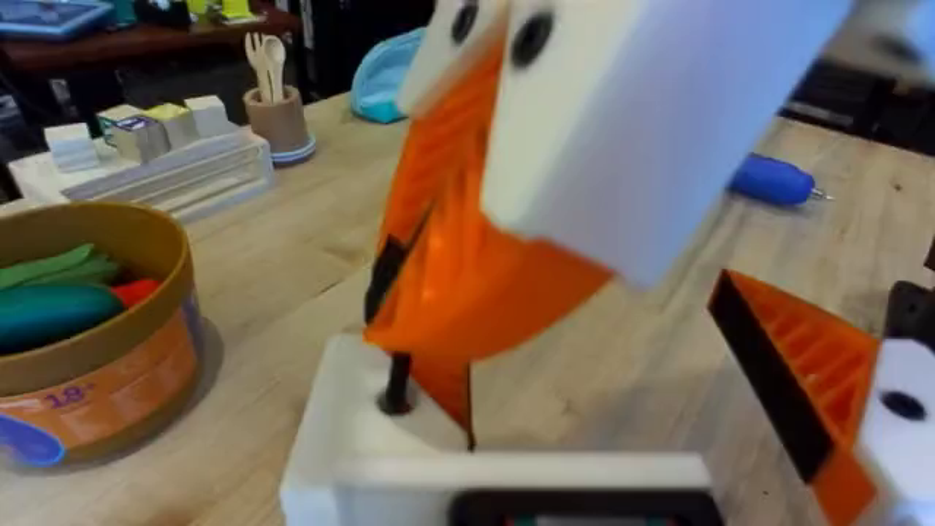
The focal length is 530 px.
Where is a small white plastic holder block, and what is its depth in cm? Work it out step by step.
Location: (212, 124)
Endpoints: (202, 96), (218, 135)
Apparent size = √((218 − 202)² + (135 − 96)²) = 42 px
Actual size ≈ 3.9 cm
Depth = focal length × actual size / apparent size = 530 × 3.9 / 42 = 49.2 cm
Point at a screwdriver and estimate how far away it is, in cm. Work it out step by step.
Location: (770, 181)
Endpoints: (777, 205), (790, 164)
Apparent size = √((790 − 777)² + (205 − 164)²) = 43 px
Actual size ≈ 4.6 cm
Depth = focal length × actual size / apparent size = 530 × 4.6 / 43 = 56.7 cm
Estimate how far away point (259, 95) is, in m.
0.58
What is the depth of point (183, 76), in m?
3.04
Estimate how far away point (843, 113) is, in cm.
146.1
